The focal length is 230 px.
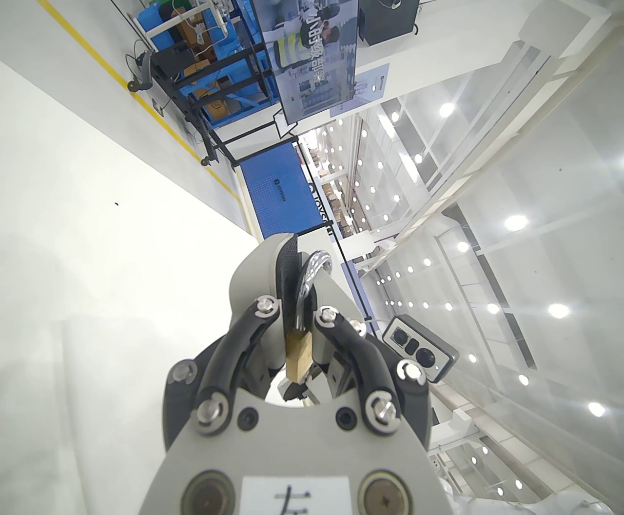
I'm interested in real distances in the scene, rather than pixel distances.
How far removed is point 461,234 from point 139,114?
6589 mm

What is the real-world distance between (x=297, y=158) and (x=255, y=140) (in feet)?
2.237

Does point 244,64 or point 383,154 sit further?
point 383,154

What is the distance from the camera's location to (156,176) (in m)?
0.336

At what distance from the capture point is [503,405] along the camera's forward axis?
5.666 meters

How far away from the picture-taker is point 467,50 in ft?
8.660

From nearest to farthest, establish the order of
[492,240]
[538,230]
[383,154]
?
[538,230]
[492,240]
[383,154]

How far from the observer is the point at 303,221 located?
11.195ft

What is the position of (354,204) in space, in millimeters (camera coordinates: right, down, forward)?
(1693, -1760, 7706)

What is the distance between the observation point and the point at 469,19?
2346 mm

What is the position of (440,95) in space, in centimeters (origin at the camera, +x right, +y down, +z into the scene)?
(291.9, -342.7, 471.0)

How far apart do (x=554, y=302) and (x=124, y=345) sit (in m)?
6.212

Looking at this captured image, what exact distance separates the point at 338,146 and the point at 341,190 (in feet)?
4.512

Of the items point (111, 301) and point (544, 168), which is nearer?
point (111, 301)

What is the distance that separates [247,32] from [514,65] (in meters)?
4.167

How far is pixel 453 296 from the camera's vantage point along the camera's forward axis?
21.254ft

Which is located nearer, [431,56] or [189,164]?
[189,164]

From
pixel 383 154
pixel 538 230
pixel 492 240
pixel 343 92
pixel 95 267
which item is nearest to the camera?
pixel 95 267

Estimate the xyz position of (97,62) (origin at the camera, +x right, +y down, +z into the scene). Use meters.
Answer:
(-1.253, -1.189, 1.267)

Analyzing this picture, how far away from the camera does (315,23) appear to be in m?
1.730

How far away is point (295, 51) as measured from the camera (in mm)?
1904

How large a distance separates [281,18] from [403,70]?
1.950 meters

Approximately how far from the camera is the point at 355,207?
770.8 centimetres
